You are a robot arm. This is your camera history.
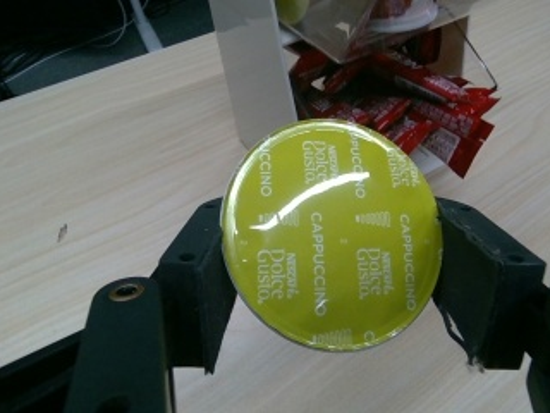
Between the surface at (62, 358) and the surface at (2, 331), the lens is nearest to the surface at (62, 358).
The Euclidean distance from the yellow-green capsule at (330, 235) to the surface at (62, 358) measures 5.5 centimetres.
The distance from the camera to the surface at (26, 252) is 28.4 centimetres.
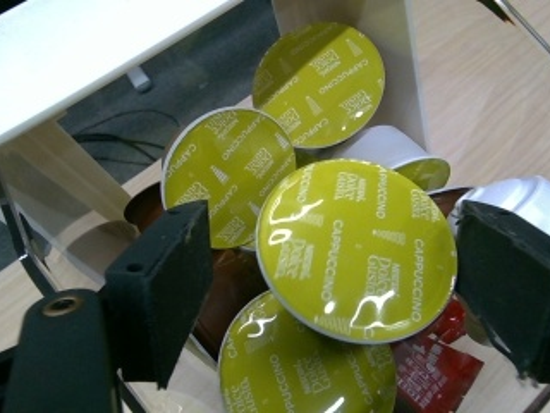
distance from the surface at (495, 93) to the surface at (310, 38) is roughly 31.5 centimetres
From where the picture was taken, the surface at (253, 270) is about 14.3 centimetres away.
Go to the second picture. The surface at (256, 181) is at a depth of 14.4 centimetres.
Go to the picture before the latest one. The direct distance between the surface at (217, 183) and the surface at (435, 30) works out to 19.1 centimetres.
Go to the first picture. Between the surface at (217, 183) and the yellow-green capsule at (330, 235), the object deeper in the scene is the surface at (217, 183).
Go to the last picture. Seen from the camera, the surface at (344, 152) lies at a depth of 15.2 centimetres.
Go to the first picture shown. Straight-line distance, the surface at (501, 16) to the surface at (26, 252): 55.9 centimetres.
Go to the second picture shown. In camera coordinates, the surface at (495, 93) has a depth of 37.3 centimetres.
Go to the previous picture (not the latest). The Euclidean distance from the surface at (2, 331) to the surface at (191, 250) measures 23.9 centimetres.
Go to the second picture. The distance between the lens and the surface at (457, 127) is 36.3 centimetres.
